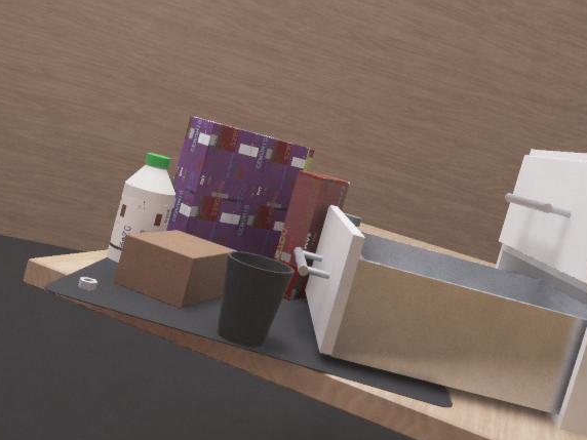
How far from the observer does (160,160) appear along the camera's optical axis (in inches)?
33.62

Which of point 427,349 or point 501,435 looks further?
point 427,349

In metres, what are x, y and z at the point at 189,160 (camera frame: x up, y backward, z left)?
(0.080, -0.911, 0.139)

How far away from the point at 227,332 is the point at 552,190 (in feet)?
1.393

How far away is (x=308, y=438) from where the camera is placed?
2.255 m

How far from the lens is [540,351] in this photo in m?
0.690

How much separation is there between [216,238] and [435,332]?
361 millimetres

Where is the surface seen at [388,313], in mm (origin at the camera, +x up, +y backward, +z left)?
(-92, -679, -94)

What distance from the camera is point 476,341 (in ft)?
2.252

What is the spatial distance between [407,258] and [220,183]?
27.3 centimetres

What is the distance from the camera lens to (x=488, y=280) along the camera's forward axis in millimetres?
935

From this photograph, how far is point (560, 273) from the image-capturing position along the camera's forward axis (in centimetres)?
76.5

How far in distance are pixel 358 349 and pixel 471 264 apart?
0.313m

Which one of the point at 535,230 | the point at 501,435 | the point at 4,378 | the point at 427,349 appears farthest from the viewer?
the point at 4,378

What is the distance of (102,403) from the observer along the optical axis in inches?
82.53

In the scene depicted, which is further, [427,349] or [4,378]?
[4,378]

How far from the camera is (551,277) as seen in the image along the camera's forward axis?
3.126 ft
